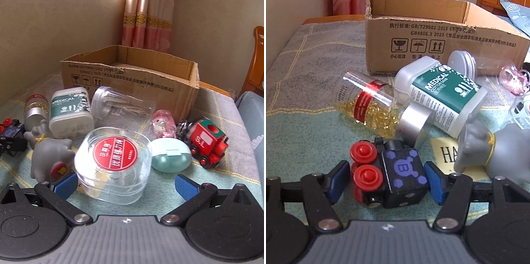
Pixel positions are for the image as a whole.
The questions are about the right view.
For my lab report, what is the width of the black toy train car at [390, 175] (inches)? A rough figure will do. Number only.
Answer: 2
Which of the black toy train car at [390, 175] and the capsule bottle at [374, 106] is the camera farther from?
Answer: capsule bottle
